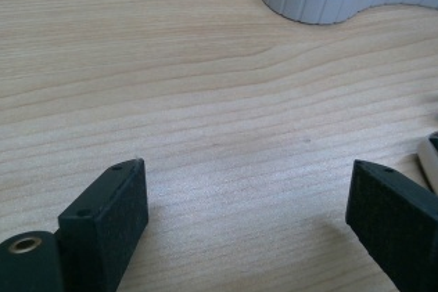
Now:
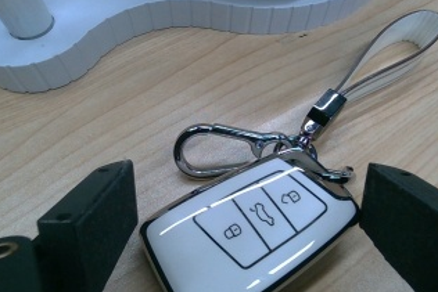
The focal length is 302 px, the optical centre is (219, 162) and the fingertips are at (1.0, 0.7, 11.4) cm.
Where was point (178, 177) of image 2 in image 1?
[429, 119]
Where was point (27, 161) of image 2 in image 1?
[301, 69]
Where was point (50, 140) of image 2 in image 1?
[319, 60]
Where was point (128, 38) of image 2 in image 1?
[380, 3]
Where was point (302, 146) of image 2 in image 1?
out of view
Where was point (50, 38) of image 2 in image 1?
out of view
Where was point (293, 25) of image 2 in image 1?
out of view
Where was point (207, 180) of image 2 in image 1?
out of view
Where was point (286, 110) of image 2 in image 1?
out of view
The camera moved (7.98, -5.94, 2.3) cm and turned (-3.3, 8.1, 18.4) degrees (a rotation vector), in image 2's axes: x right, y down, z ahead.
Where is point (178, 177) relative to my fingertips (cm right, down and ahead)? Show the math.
Match in image 1: (429, 119)
Lens distortion: small
Without the rotation = (429, 119) rotated by (3.3, -8.1, -18.4) degrees = (350, 52)
Shift in x = 350 - 178 = 172 px
Pixels from centre = 350 - 219 = 131 px
Depth = (focal length · move right - pixels from centre · move ahead) / shift = (302 · 7.98 - 131 · 2.3) / 172 = (2409.96 - 301.3) / 172 = 2108.66 / 172 = 12.3 cm
Right of the camera = (x - centre x) · depth / focal length = (178 - 219) · 12.3 / 302 = -1.7 cm
Down from the camera = (y - centre y) · depth / focal length = (177 - 162) · 12.3 / 302 = 0.6 cm
From the fingertips = (right, down, depth) - fingertips = (-1.7, 0.6, 12.3) - (1.0, 0.7, 11.4) = (-2.7, -0.1, 0.9) cm
Would the fingertips close on that exact spot? maybe
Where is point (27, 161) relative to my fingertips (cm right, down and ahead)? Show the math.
Match in image 1: (301, 69)
Lens distortion: small
Without the rotation = (301, 69) rotated by (3.3, -8.1, -18.4) degrees = (223, 37)
Shift in x = 223 - 27 = 196 px
Pixels from centre = 223 - 219 = 4 px
Depth = (focal length · move right - pixels from centre · move ahead) / shift = (302 · 7.98 - 4 · 2.3) / 196 = (2409.96 - 9.2) / 196 = 2400.76 / 196 = 12.2 cm
Right of the camera = (x - centre x) · depth / focal length = (27 - 219) · 12.2 / 302 = -7.8 cm
Down from the camera = (y - centre y) · depth / focal length = (161 - 162) · 12.2 / 302 = 0.0 cm
From the fingertips = (right, down, depth) - fingertips = (-7.8, 0.0, 12.2) - (1.0, 0.7, 11.4) = (-8.8, -0.7, 0.8) cm
Would the fingertips close on that exact spot? no
